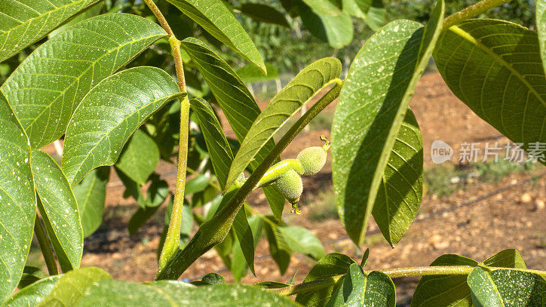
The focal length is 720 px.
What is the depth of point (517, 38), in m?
0.377
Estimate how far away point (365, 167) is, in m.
0.299
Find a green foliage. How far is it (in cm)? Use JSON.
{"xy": [377, 116], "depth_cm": 30.8}
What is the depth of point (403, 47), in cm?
33.1
